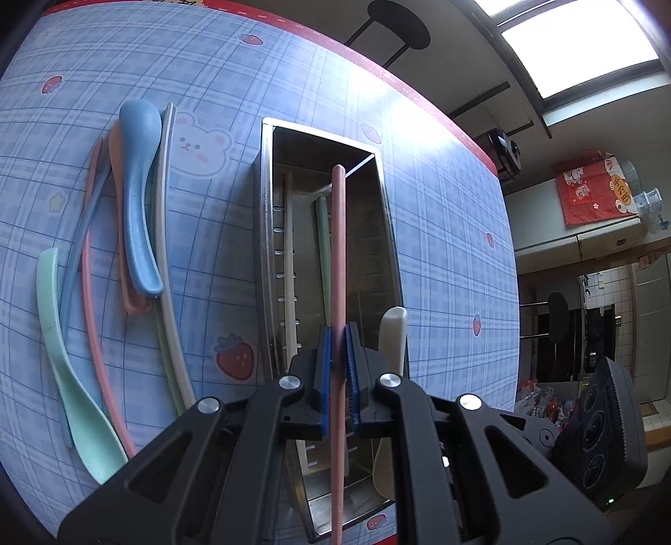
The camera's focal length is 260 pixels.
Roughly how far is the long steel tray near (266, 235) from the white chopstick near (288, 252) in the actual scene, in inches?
The straight-line distance between the long steel tray near (266, 235) and the white chopstick near (288, 252) is 1.9 inches.
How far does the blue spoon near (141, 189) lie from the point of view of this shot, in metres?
The blue spoon near (141, 189) is at a depth of 0.116 metres.
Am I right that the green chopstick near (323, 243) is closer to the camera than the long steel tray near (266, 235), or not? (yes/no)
No
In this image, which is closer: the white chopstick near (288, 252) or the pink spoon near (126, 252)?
Of the pink spoon near (126, 252) and the white chopstick near (288, 252), the one nearer the lens is the pink spoon.
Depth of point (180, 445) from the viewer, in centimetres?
From the viewpoint of this photo, point (180, 445) is 4.9 centimetres away.
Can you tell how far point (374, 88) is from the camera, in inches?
Point (374, 88) sits 11.3 inches from the camera.
